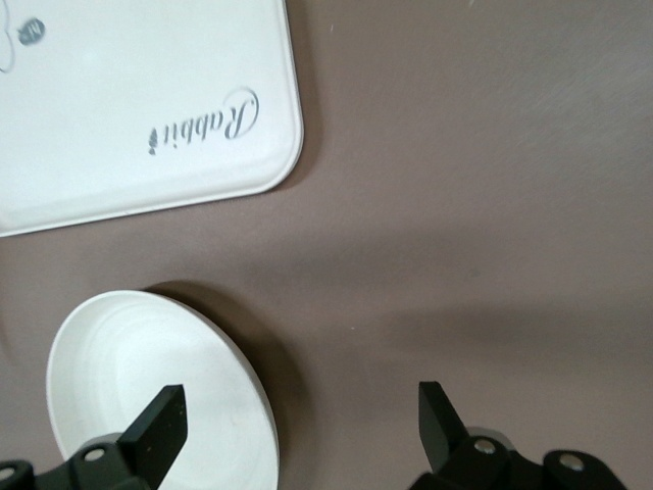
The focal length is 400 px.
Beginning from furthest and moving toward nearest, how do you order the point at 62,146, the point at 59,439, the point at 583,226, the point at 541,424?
1. the point at 59,439
2. the point at 62,146
3. the point at 541,424
4. the point at 583,226

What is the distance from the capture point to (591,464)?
3.65 inches

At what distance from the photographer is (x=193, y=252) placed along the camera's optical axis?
263mm

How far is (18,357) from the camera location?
1.154 ft

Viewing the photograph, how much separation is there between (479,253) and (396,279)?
0.148 ft

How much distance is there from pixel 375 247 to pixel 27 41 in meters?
0.281

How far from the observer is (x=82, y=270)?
0.304m

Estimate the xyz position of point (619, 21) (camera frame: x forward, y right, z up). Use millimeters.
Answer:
(164, 122, 94)

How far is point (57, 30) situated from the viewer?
0.262 m

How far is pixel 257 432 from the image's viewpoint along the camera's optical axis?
25.9 centimetres

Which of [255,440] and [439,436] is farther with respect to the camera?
[255,440]

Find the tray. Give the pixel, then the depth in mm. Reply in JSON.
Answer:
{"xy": [134, 102], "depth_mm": 252}

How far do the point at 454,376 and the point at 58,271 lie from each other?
306mm

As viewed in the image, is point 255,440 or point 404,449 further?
point 255,440

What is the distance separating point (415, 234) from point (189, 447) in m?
0.231

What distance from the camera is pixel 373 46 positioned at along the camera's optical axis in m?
0.200

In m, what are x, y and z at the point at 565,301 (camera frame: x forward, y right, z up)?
(0.188, 0.114, -0.026)

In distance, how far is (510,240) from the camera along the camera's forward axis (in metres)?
0.193
